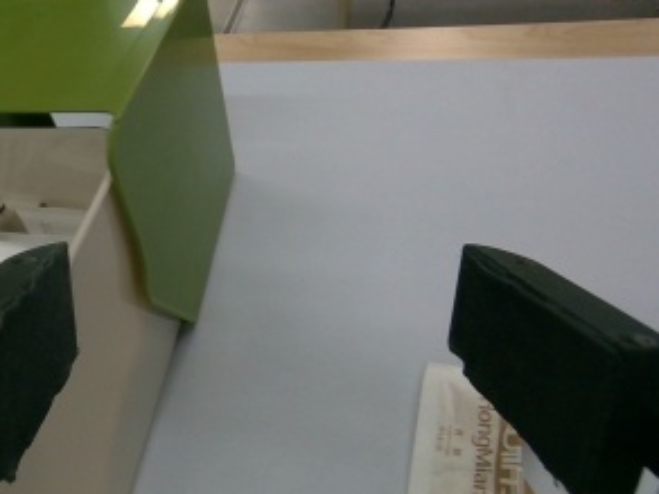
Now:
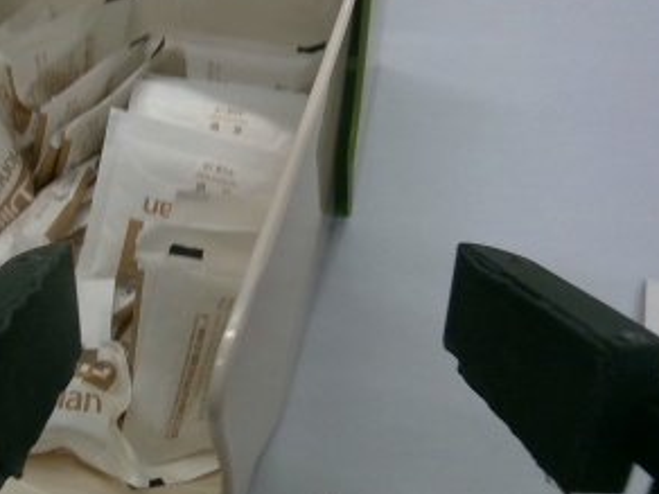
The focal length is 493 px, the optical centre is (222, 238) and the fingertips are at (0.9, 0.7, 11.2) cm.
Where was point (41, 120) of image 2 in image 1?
out of view
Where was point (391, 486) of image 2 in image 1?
out of view
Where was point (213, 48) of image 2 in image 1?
[41, 213]
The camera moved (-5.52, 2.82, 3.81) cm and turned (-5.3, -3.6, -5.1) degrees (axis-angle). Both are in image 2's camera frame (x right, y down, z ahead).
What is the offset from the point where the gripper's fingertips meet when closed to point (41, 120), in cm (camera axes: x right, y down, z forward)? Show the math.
Match in image 1: out of view, so can't triangulate
Depth ≈ 16.7 cm
Right of the camera = (x - centre x) × depth / focal length = (41 - 222) × 16.7 / 493 = -6.1 cm
Down from the camera = (y - centre y) × depth / focal length = (120 - 238) × 16.7 / 493 = -4.0 cm
From the fingertips = (right, down, depth) - fingertips = (-6.1, -4.0, 16.7) - (0.9, 0.7, 11.2) = (-7.0, -4.7, 5.5) cm
Between the fingers? no
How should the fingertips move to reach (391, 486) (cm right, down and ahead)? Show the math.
Match in image 1: out of view, so can't triangulate
Depth ≈ 15.2 cm
Right of the camera = (x - centre x) × depth / focal length = (391 - 222) × 15.2 / 493 = 5.2 cm
Down from the camera = (y - centre y) × depth / focal length = (486 - 238) × 15.2 / 493 = 7.6 cm
From the fingertips = (right, down, depth) - fingertips = (5.2, 7.6, 15.2) - (0.9, 0.7, 11.2) = (4.3, 6.9, 4.0) cm
Between the fingers? no
